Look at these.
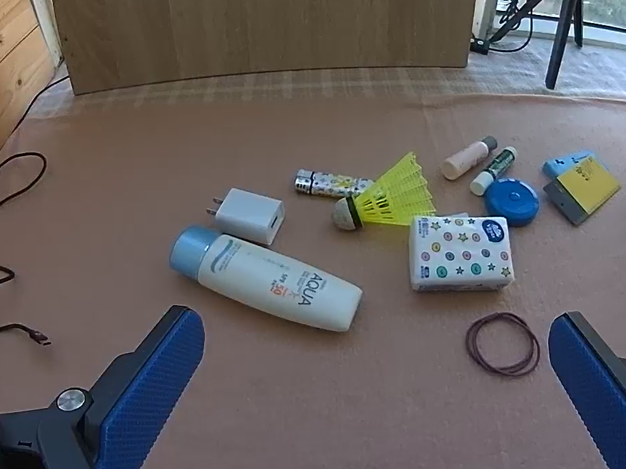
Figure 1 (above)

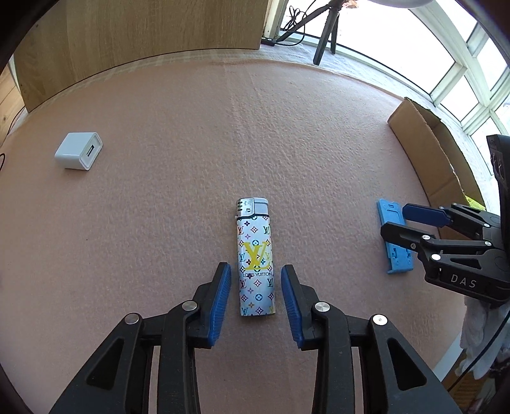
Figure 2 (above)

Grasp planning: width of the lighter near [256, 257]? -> 0.9 inches
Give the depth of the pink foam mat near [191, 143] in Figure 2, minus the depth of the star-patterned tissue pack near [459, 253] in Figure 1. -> -5.4 inches
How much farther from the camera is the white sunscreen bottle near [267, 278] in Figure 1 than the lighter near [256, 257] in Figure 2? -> 6.2 inches
